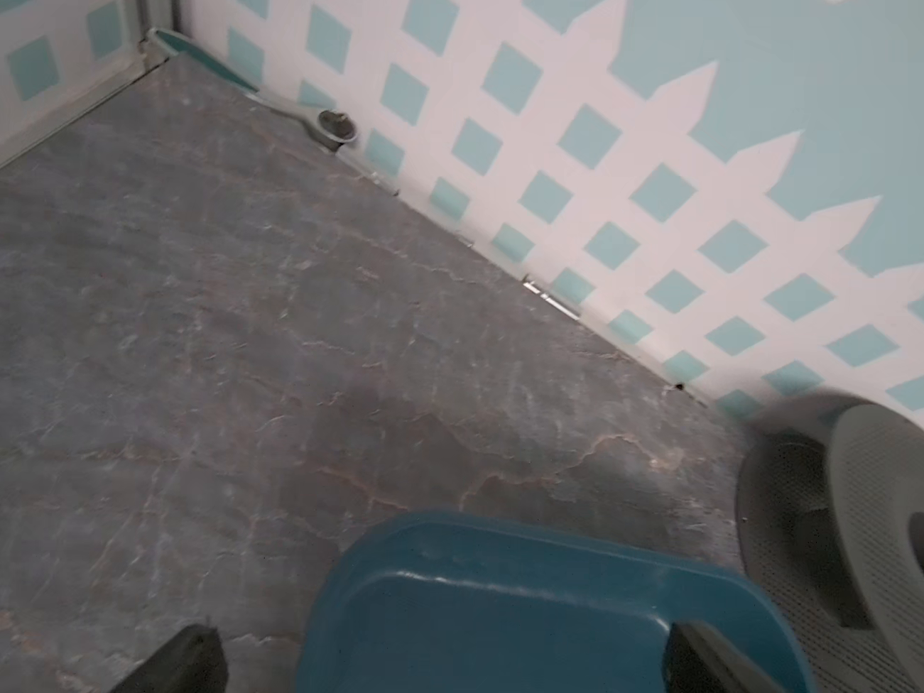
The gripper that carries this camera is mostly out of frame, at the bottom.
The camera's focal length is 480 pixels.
Q1. Right or left: which way to slide the gripper toward the grey spool at (871,487)?
A1. I'd say right.

Q2. What's the approach distance from the fingertips to the grey spool at (871,487)?
A2. Still 18.4 cm.

